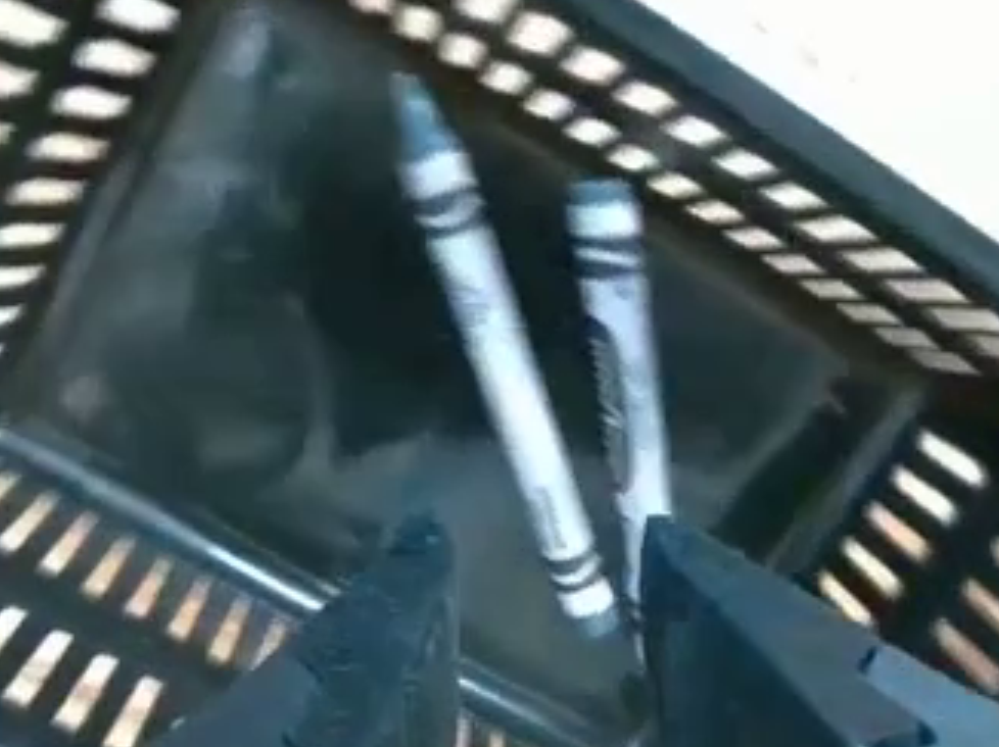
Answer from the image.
**What side-to-side motion aligns the claw with the grey-white crayon at (x=433, y=160) in mm?**
16 mm to the left

**How far does the grey-white crayon at (x=433, y=160) lie from the point of view of this shot?
(a) 146 mm
(b) 54 mm
(c) 89 mm**
a

